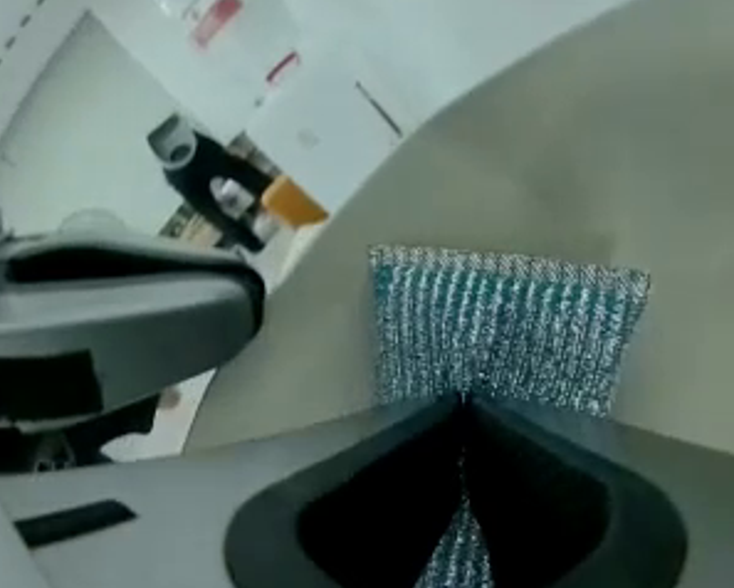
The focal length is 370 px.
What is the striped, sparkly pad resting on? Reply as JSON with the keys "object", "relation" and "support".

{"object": "striped sparkly pad", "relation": "on", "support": "beige surface with a curved edge"}

the depth at point column 451, row 384 in meters? Number only.

0.123

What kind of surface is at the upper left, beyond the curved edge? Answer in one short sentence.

It is a pale, whitish surface with a few items and marks on it.

How far away from the viewer does the point @ column 505, row 327 sit in meters? Number only.

0.114

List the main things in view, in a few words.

Gripper jaws, teal and silver pad, grey mechanical part, dark object, orange item

